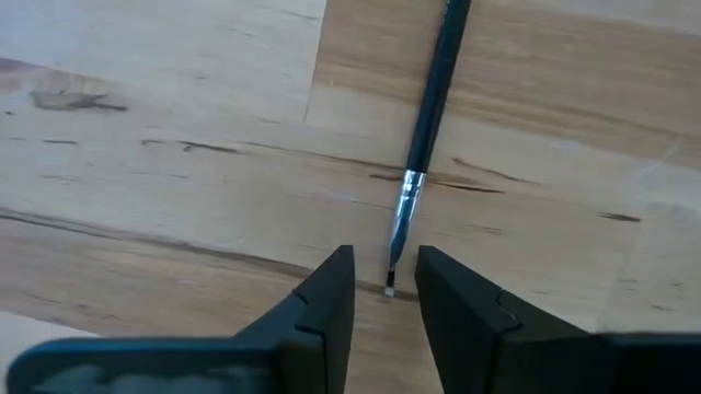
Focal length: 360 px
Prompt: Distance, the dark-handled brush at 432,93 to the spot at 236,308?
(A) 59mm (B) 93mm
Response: B

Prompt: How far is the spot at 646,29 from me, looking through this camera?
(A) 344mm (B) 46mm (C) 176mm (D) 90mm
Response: D

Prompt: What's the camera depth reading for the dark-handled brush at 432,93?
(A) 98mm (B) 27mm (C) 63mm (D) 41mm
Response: A

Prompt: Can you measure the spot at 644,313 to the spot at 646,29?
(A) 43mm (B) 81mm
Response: B

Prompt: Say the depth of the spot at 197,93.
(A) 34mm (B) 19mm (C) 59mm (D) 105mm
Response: D

